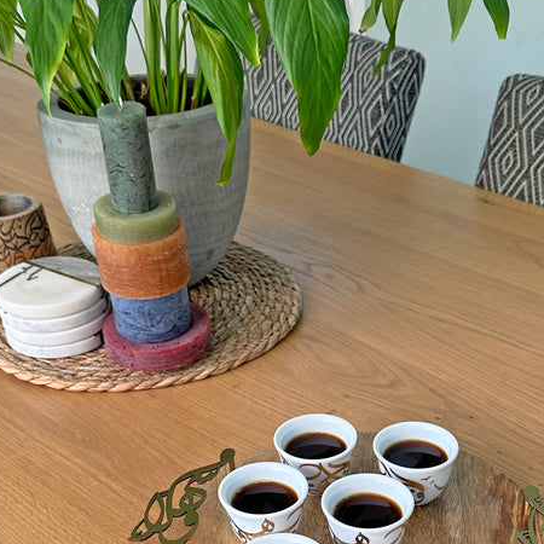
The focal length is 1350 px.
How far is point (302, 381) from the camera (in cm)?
126.9
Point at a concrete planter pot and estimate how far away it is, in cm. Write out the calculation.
Location: (174, 173)
Edge pixels: (44, 144), (244, 195)
Apparent size = √((244 - 44)² + (195 - 144)²) = 206 px
Physical size ≈ 19.4 cm
Distance from the camera = focal length × physical size / apparent size = 1350 × 19.4 / 206 = 127.1 cm
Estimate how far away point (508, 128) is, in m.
1.589
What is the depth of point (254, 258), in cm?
144.5
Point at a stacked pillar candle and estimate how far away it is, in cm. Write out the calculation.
Location: (144, 255)
Edge pixels: (115, 103), (163, 369)
Apparent size = √((163 - 115)² + (369 - 103)²) = 270 px
Physical size ≈ 24.1 cm
Distance from the camera = focal length × physical size / apparent size = 1350 × 24.1 / 270 = 120.5 cm
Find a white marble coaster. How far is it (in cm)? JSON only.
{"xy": [47, 288], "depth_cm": 127.9}
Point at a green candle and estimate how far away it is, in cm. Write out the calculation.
Location: (128, 156)
Edge pixels: (116, 103), (138, 212)
Apparent size = √((138 - 116)² + (212 - 103)²) = 111 px
Physical size ≈ 9.5 cm
Distance from the camera = focal length × physical size / apparent size = 1350 × 9.5 / 111 = 115.5 cm
